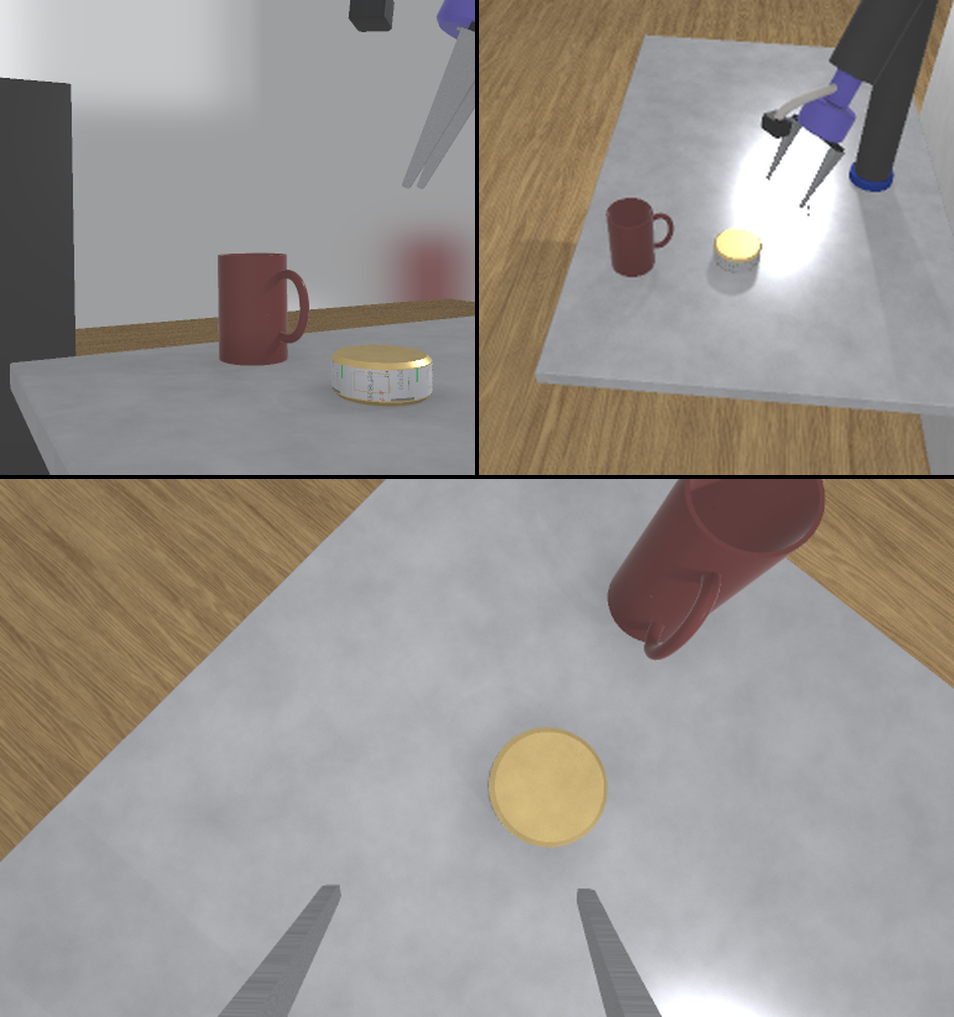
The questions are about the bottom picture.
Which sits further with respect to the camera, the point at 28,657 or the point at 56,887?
the point at 28,657

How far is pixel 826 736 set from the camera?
305mm

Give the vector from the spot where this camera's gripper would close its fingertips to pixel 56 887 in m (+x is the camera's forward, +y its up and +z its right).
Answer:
(0.164, -0.060, -0.313)

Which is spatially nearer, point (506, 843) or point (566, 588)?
point (506, 843)

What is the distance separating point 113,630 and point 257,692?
104.3 centimetres

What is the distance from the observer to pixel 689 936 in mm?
286

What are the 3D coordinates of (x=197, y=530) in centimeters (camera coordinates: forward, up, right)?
(100.2, 58.2, -75.0)

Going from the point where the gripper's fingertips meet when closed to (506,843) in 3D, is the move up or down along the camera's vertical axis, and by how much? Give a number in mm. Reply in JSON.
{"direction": "down", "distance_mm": 28}

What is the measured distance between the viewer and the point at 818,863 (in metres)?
0.293

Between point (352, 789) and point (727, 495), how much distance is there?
333mm

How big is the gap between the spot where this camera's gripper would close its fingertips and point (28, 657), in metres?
1.441

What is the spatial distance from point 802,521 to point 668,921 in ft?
0.897

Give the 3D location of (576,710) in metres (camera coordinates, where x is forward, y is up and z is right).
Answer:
(0.305, 0.031, 0.081)

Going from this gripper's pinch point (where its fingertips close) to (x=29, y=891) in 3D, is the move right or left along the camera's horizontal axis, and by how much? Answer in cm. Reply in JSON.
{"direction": "left", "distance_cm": 33.2}

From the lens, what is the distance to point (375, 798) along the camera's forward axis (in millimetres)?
294

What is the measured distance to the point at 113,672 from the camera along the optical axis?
955mm

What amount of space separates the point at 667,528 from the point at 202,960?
0.432 metres

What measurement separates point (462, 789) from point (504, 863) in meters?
0.065

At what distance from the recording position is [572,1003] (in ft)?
0.915

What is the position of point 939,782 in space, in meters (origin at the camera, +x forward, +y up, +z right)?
(0.302, -0.028, 0.374)

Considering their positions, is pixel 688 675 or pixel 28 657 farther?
pixel 28 657

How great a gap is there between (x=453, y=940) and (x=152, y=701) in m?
1.076

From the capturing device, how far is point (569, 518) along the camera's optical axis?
324 mm

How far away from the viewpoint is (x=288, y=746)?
29.8 cm

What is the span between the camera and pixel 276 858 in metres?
0.288
